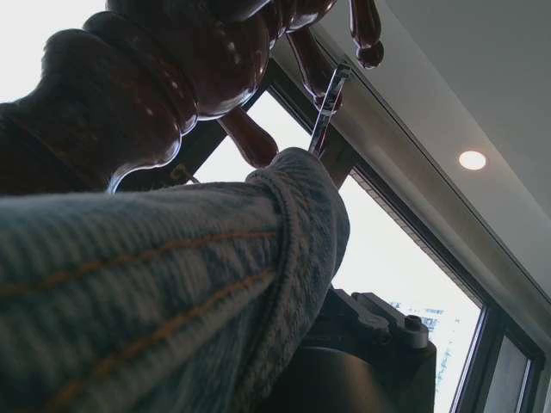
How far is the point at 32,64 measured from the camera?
0.961 metres

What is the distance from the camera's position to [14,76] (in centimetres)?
94.7

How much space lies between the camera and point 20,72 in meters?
0.954

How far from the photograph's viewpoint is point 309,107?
4.930 ft
